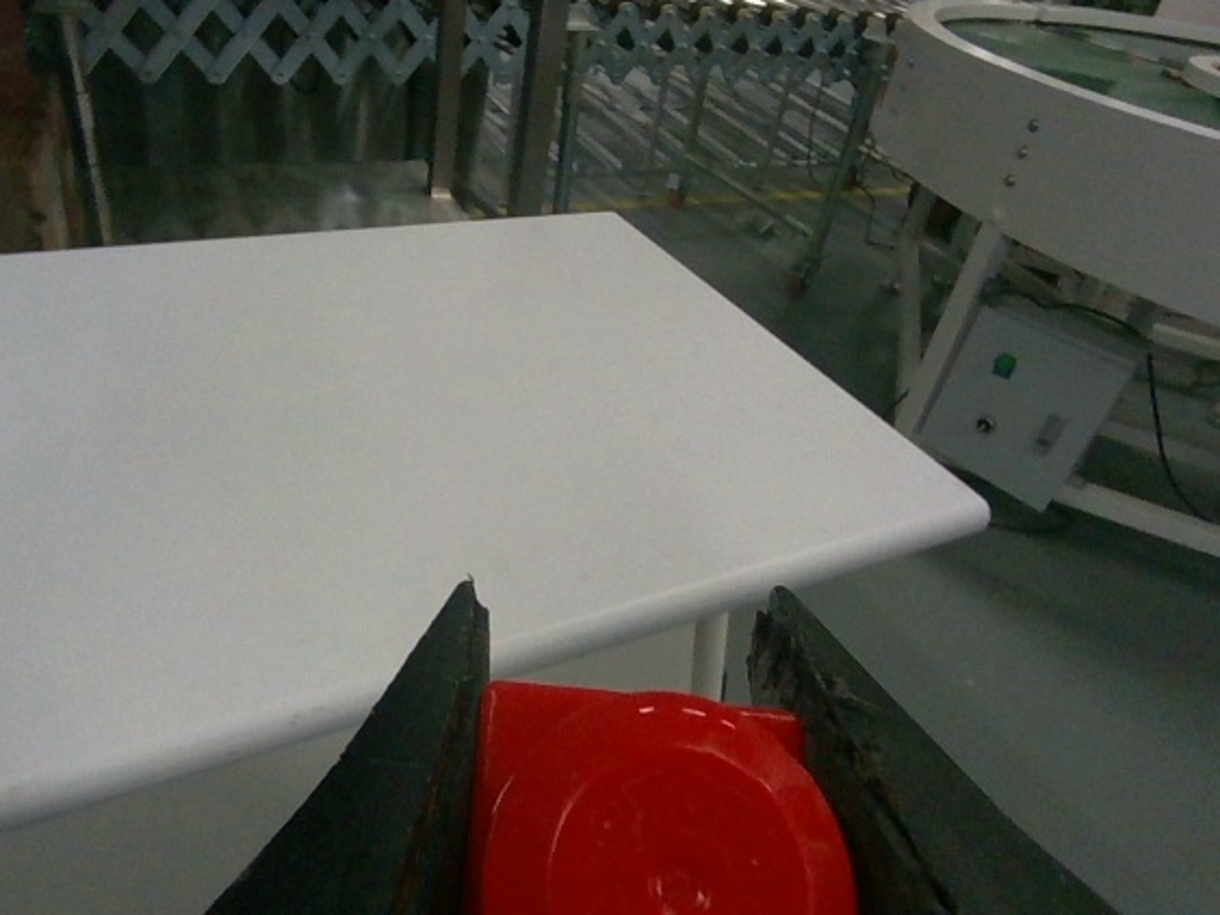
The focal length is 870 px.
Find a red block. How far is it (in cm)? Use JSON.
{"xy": [668, 809], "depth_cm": 6.5}
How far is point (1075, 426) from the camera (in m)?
1.488
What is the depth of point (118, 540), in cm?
44.1
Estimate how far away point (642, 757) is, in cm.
6.9
